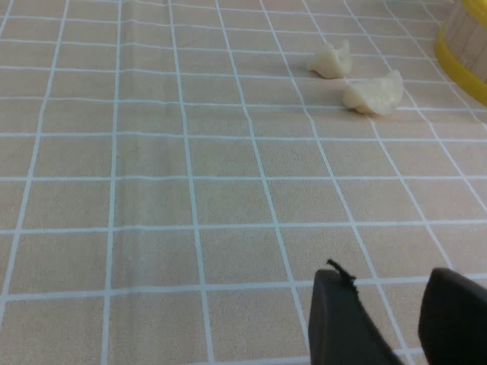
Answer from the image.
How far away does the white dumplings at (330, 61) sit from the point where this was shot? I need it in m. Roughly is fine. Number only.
0.39

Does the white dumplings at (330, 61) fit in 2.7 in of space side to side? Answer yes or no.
yes

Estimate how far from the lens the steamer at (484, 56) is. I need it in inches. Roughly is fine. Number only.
15

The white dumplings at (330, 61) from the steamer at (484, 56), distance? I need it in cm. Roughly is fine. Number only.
12

